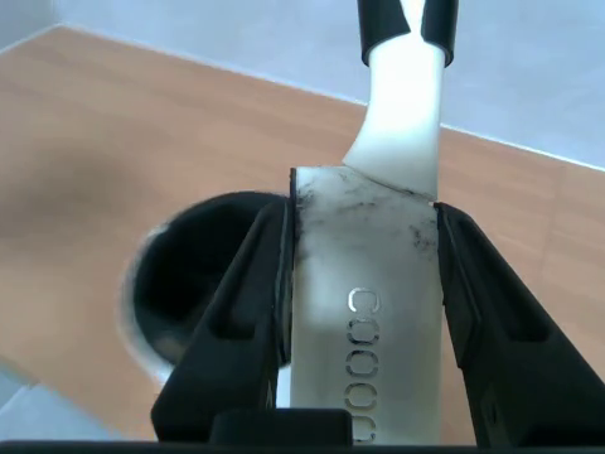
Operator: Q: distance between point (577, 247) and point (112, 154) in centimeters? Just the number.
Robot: 73.7
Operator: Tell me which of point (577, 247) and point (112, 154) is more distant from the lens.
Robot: point (112, 154)
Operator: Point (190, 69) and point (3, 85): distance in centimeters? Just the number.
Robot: 40.3
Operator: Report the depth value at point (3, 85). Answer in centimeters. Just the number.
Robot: 91.5
